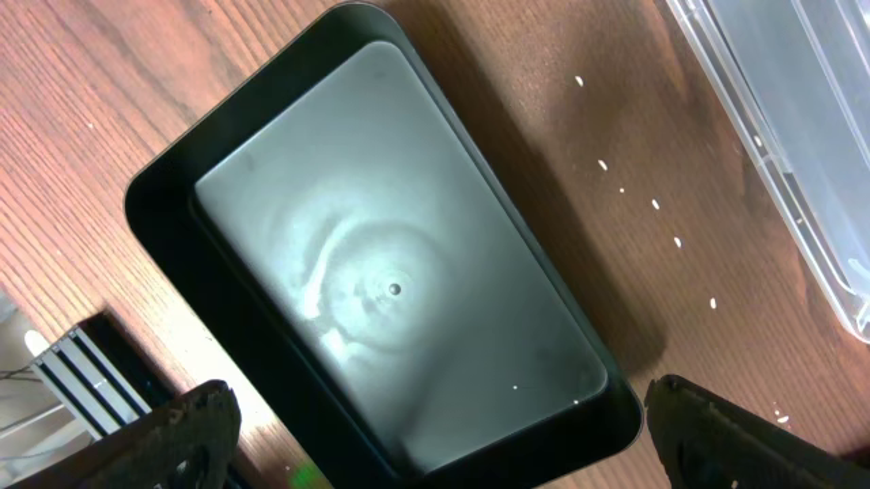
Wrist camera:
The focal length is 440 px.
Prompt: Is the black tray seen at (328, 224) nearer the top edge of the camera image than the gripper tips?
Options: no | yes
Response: yes

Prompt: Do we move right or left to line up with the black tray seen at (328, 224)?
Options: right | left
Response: left

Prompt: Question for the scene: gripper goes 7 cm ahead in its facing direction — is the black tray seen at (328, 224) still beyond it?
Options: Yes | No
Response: Yes

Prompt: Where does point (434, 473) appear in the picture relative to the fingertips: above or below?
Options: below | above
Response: below

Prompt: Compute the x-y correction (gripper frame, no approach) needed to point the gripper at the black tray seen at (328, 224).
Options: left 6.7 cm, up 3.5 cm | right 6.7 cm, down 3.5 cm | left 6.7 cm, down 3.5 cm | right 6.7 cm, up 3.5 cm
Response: left 6.7 cm, down 3.5 cm

